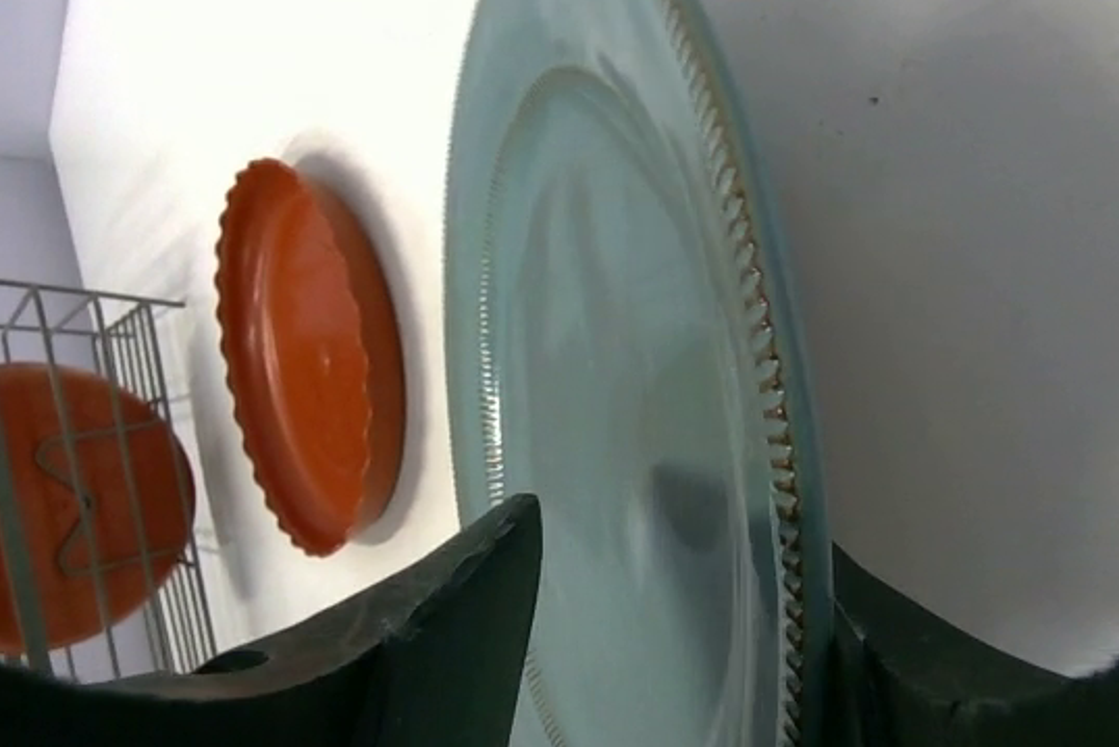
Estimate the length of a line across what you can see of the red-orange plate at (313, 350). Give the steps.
Actual size ≈ 16.3 cm
Edge pixels: (276, 161), (347, 539)
Size in the image = √((347 − 276)² + (539 − 161)²) = 385 px
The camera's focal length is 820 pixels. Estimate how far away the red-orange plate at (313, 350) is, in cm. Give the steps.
Distance from the camera = focal length × actual size ÷ size in the image = 820 × 16.3 ÷ 385 = 34.7 cm
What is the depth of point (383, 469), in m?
0.316
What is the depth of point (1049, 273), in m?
0.136
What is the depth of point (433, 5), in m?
0.260
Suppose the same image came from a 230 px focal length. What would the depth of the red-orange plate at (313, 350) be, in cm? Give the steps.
Distance from the camera = focal length × actual size ÷ size in the image = 230 × 16.3 ÷ 385 = 9.7 cm
